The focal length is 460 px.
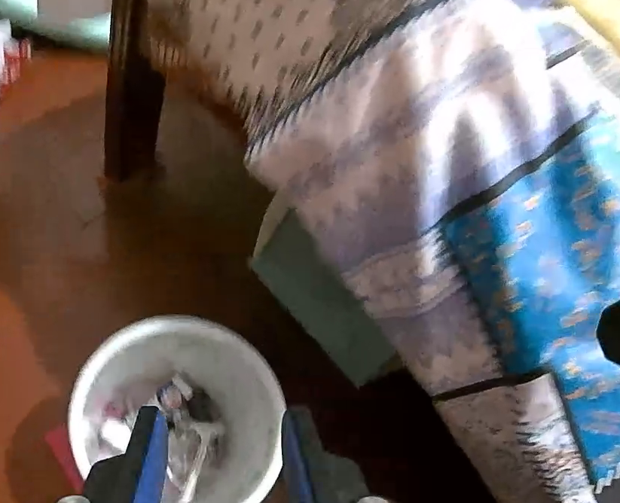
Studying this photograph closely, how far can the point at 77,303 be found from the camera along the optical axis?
53.7 centimetres

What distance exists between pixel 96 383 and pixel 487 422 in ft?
1.03

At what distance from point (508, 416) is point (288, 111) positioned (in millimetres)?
250

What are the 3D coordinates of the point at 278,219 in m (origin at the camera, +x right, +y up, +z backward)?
(-0.040, 0.041, -0.590)

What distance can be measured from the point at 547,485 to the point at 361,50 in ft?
1.07

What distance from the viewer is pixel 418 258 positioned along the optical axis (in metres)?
0.28

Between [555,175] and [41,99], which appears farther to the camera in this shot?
[41,99]

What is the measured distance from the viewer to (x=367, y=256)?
0.30 meters

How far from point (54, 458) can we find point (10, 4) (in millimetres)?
737

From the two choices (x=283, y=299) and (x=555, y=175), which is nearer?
(x=555, y=175)

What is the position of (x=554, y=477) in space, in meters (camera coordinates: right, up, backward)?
(0.194, -0.160, -0.285)

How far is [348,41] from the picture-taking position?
251 mm

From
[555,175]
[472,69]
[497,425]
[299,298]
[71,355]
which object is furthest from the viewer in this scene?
[299,298]

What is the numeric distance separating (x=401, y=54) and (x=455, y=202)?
0.09 m

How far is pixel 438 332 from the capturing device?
303 mm

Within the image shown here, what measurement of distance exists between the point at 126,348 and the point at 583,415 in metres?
0.37

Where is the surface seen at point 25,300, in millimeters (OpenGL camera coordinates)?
(-362, -57, -509)

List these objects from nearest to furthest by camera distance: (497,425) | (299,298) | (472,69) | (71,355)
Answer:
1. (472,69)
2. (497,425)
3. (71,355)
4. (299,298)

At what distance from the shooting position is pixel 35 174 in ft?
1.94

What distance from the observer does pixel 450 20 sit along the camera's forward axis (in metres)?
0.23

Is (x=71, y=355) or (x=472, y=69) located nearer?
(x=472, y=69)

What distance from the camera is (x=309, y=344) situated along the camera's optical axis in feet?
2.08

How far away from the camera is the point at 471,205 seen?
10.48 inches
